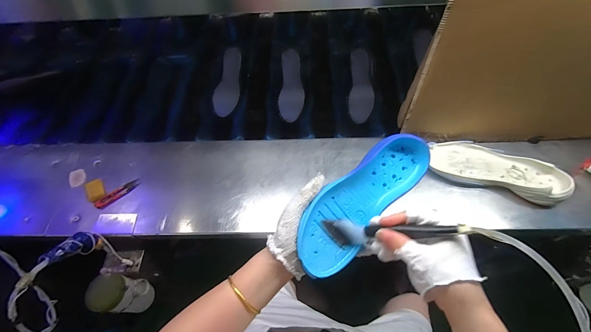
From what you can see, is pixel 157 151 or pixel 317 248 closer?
pixel 317 248

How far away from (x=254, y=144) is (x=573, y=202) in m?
0.72

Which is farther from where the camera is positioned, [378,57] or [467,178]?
[378,57]

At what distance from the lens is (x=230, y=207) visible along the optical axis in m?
0.63

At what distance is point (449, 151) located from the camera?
2.130ft

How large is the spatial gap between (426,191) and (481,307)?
1.215 feet

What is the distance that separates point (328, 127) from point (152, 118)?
52.5cm

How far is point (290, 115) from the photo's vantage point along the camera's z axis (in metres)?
0.81

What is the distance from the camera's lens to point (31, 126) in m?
0.85

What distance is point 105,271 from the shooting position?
624 mm

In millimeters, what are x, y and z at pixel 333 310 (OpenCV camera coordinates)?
(128, 491, 961)

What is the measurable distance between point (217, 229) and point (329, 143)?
1.078 feet

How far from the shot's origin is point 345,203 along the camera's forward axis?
382 mm

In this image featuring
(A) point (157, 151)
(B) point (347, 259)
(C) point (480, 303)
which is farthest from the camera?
(A) point (157, 151)

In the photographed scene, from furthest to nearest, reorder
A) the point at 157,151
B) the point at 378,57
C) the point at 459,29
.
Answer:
the point at 378,57, the point at 157,151, the point at 459,29

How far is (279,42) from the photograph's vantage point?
3.153ft

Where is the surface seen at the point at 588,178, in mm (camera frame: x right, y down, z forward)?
(646, 27, 627)

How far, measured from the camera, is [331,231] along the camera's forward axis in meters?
0.37

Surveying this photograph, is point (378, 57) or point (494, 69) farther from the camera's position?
point (378, 57)

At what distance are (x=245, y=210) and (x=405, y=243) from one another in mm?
388

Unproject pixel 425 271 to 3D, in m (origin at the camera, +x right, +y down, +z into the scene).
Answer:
(0.132, 0.108, 0.288)

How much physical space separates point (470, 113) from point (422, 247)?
0.44m

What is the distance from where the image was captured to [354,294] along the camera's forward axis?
970 millimetres
